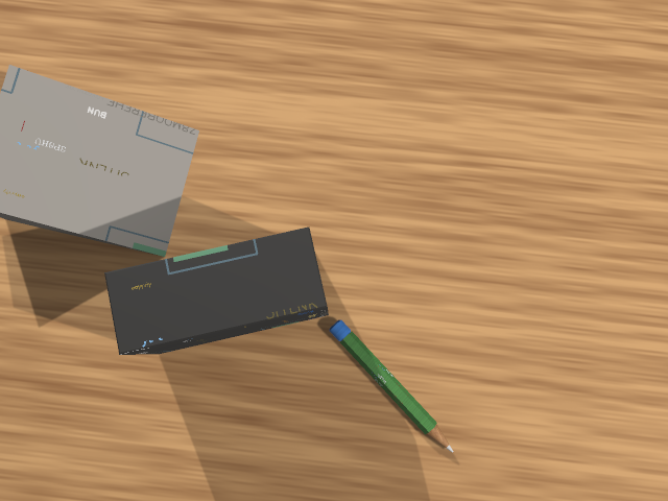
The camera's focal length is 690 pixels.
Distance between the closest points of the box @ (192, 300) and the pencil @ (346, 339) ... 6mm
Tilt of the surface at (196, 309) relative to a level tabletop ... 0°
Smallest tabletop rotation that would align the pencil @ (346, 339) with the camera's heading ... 43°
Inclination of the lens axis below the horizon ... 82°
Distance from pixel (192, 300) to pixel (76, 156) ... 132mm
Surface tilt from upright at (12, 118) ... 65°
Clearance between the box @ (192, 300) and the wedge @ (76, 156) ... 16mm
